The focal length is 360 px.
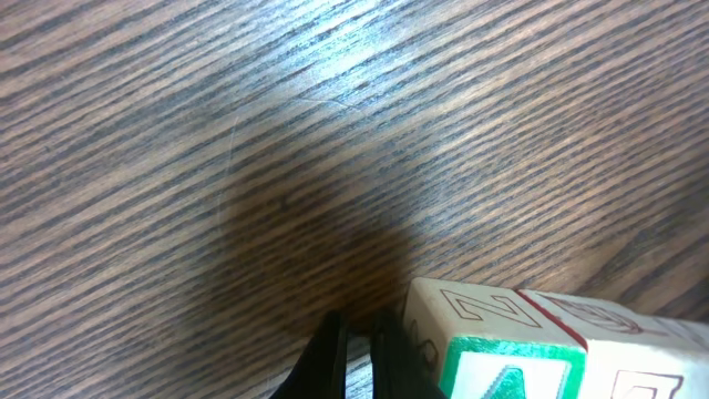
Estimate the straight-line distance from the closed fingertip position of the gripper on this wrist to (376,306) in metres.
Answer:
0.008

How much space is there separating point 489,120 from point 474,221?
2.6 cm

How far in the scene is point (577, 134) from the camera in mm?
95

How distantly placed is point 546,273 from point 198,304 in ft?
0.310

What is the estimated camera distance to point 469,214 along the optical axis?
9.6 centimetres

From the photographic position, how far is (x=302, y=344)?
0.318 ft

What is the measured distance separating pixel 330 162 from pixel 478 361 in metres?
0.055

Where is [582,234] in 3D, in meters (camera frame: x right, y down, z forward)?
(0.063, 0.010, 0.099)

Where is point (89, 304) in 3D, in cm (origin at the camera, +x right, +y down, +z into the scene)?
(-6.8, 2.6, 9.0)

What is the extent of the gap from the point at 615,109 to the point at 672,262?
0.161 feet

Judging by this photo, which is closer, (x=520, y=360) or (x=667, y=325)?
(x=520, y=360)

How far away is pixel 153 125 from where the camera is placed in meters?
0.085

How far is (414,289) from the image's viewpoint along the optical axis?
3.64 inches

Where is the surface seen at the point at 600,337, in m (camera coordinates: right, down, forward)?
(0.051, 0.029, 0.075)

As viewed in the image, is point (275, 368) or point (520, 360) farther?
point (275, 368)

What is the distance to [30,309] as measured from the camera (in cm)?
8.9

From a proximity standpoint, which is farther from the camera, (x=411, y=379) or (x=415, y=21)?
(x=415, y=21)

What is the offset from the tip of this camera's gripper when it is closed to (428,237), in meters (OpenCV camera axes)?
(0.020, -0.024, 0.000)

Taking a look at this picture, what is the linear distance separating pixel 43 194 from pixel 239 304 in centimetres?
5.3

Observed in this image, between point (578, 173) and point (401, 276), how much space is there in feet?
0.182

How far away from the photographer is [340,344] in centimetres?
7.8

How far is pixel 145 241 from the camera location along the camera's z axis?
0.089m

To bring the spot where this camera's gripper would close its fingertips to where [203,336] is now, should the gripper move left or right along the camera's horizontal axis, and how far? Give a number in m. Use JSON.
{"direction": "left", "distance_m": 0.039}

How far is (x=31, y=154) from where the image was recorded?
84 millimetres
